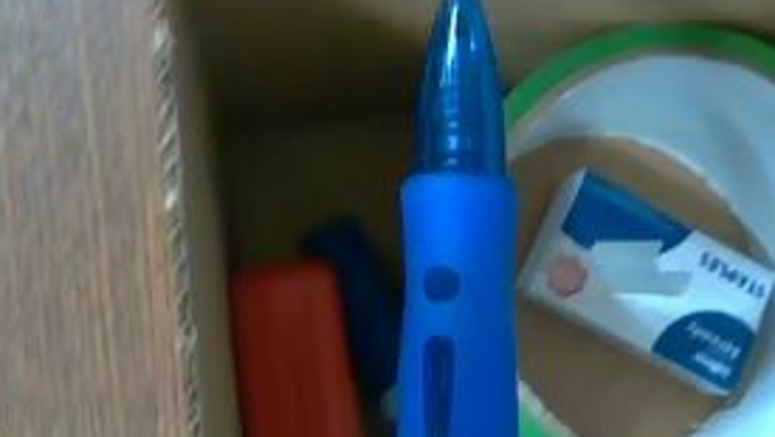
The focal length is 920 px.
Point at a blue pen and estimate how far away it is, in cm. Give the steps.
Location: (455, 379)
Edge pixels: (398, 421), (517, 421)
Apparent size = 517 - 398 = 119 px
Physical size ~ 1.1 cm
Depth = focal length * physical size / apparent size = 920 * 1.1 / 119 = 8.5 cm
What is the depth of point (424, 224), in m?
0.083
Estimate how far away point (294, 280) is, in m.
0.165
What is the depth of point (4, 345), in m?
0.194
